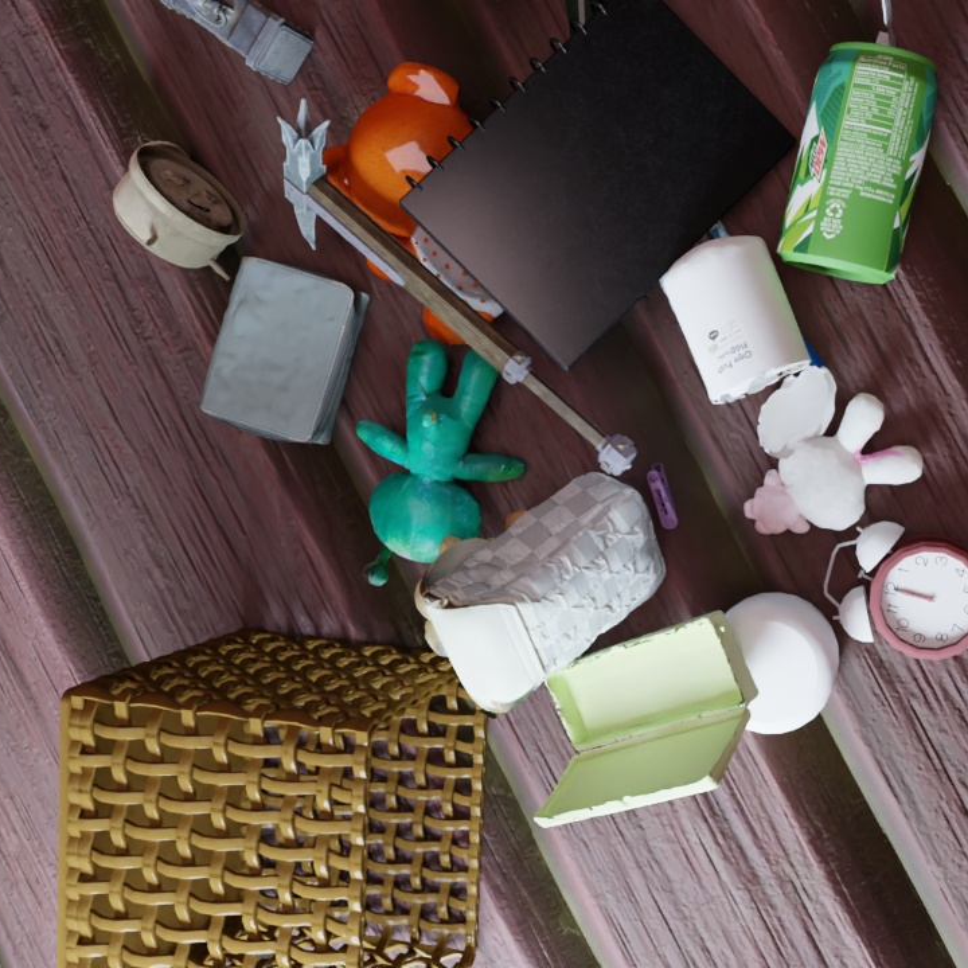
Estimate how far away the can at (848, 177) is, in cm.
83.1
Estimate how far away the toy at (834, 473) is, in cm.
87.5
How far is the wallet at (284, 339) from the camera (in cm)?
94.8
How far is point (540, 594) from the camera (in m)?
0.822
